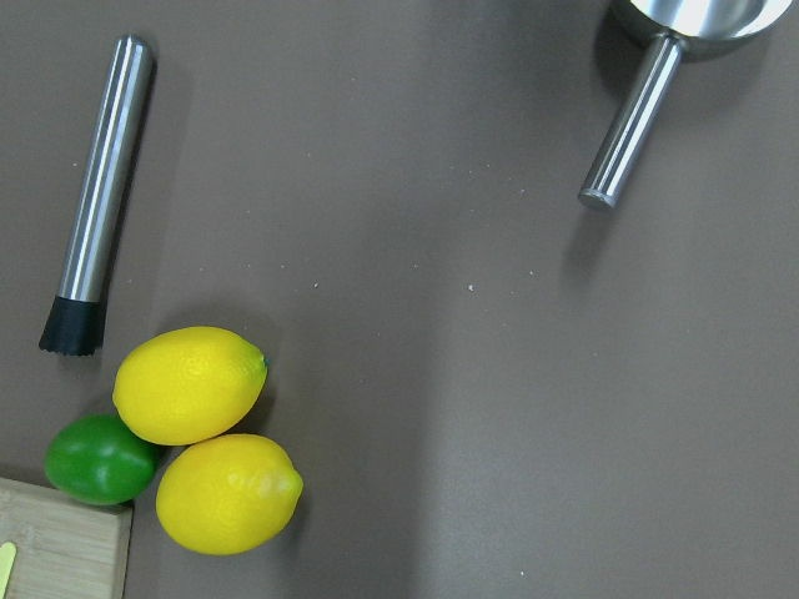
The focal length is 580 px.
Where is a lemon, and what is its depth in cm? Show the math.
Pixel: (192, 379)
Edge pixels: (117, 408), (264, 359)
Span in the image = sqrt((264 - 117)^2 + (408 - 359)^2) = 155 px
Real span ≈ 8.4 cm
Distance = focal length * real span / span in the image = 580 * 8.4 / 155 = 31.4 cm
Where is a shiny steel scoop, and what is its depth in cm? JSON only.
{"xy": [678, 30], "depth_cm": 28.8}
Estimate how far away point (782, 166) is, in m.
0.33
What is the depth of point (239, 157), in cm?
37.2
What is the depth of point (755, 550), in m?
0.33
